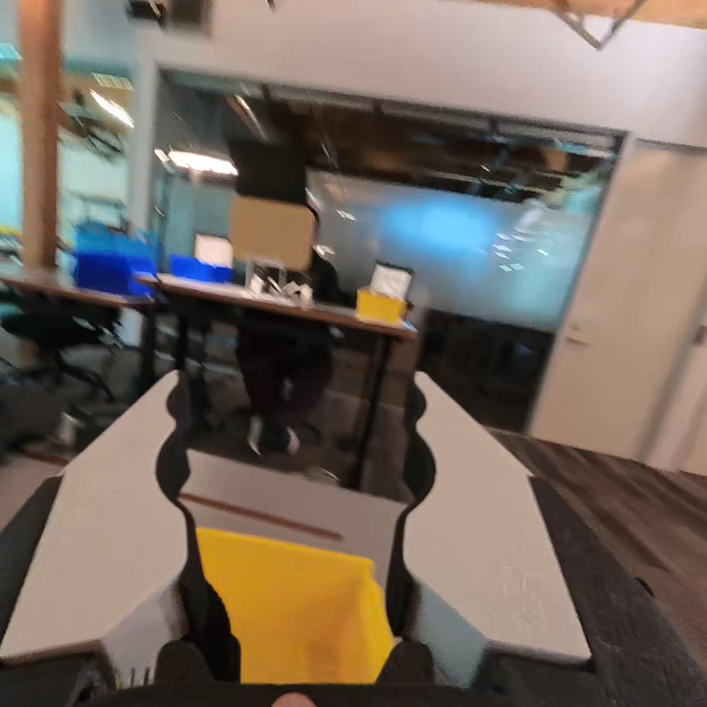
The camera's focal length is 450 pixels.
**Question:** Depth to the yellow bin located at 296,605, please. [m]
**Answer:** approx. 0.41 m

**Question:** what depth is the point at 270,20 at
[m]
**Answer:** approx. 3.79 m

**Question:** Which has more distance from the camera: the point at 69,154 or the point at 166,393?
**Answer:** the point at 69,154

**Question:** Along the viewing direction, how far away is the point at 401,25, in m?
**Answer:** approx. 3.76 m

